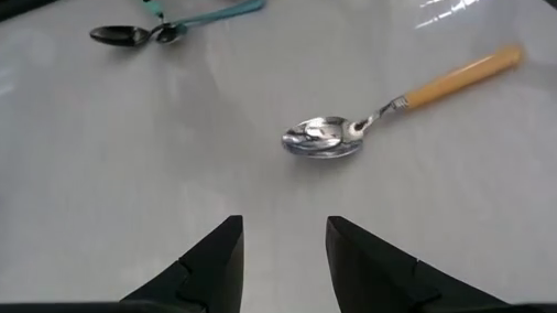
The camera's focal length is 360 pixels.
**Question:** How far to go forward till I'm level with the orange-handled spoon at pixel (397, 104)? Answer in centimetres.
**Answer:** approx. 16.7 cm

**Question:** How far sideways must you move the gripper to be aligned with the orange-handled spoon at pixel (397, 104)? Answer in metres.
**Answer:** right 0.097 m

